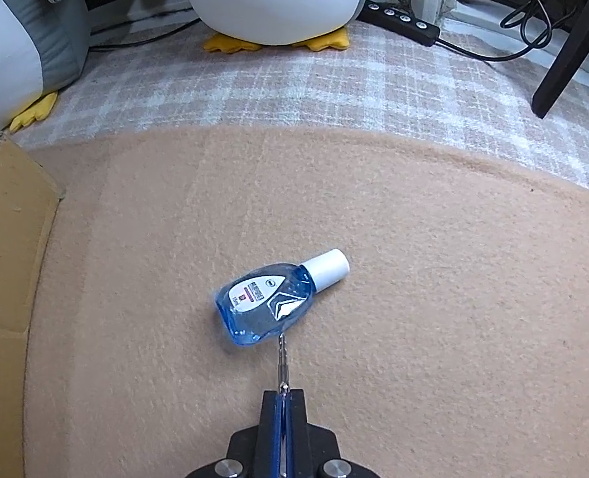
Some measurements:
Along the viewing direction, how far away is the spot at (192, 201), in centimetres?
It's roughly 17.4 centimetres from the lens.
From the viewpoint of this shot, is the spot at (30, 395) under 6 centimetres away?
no
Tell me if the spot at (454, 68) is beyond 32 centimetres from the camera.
no
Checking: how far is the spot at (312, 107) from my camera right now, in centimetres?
Depth: 19.7 centimetres.
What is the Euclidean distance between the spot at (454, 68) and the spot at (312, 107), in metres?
Looks like 0.116 metres.
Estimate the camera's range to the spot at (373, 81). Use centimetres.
Maybe 20.6 centimetres.
